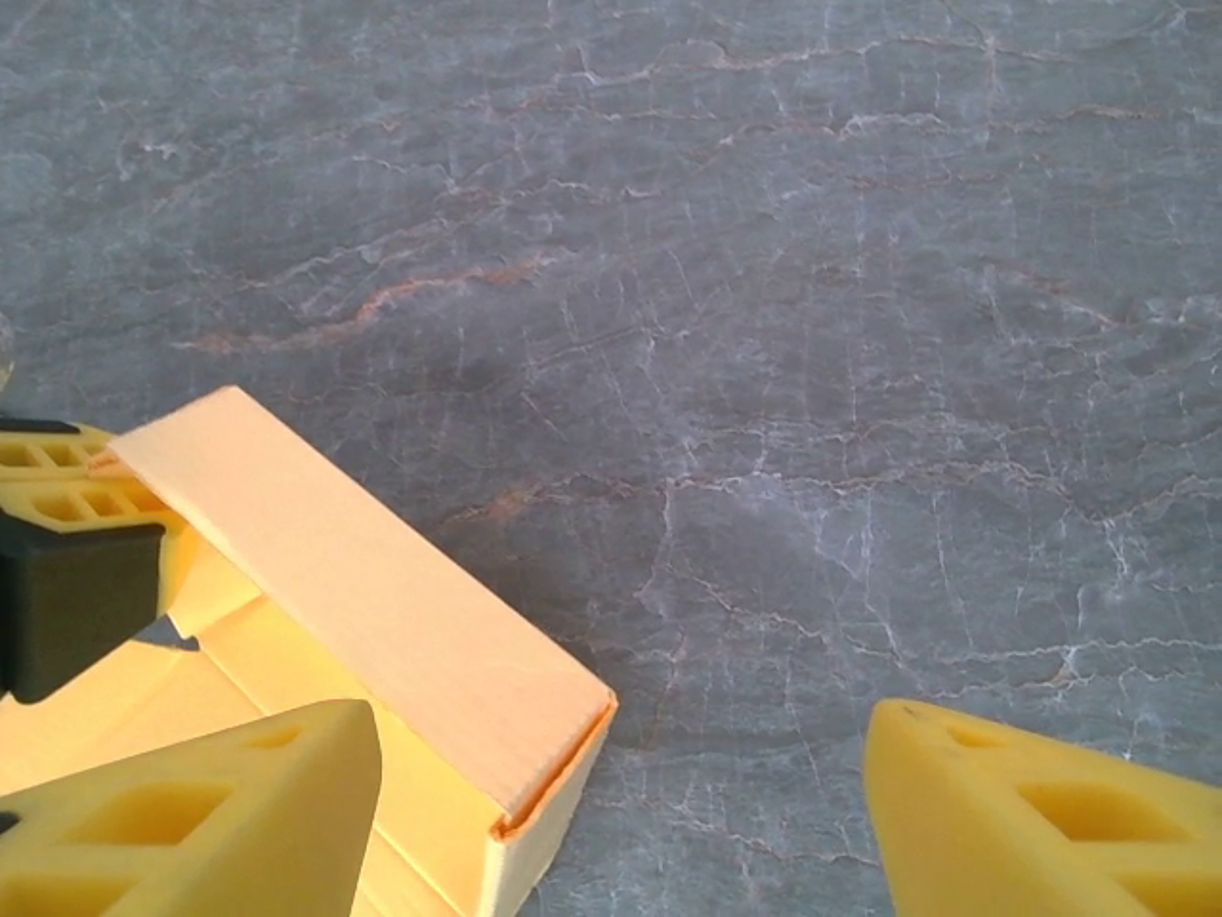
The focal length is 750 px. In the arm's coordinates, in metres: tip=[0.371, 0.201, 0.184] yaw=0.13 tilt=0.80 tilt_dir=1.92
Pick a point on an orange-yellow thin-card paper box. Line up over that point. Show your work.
Orange-yellow thin-card paper box: at (312, 597)
Where the gripper would land: (730, 715)
Offset right in the picture ≈ -0.092 m
Offset up in the picture ≈ 0.029 m
Picture right, in the arm's axes = (cos(yaw), sin(yaw)) = (cos(0.13), sin(0.13)) = (0.992, 0.130)
Picture up, in the arm's axes = (-sin(yaw), cos(yaw)) = (-0.130, 0.992)
Move = offset right · picture right + offset up · picture up = -0.092 · (0.992, 0.130) + 0.029 · (-0.130, 0.992) = (-0.095, 0.017) m
New position = tip + move = (0.371, 0.201) + (-0.095, 0.017) = (0.276, 0.218) m
Length of the move = √((-0.095)² + 0.017²) = 0.097 m
Lined up before the move (within 0.02 m)? 0.097 ≥ 0.02, so no
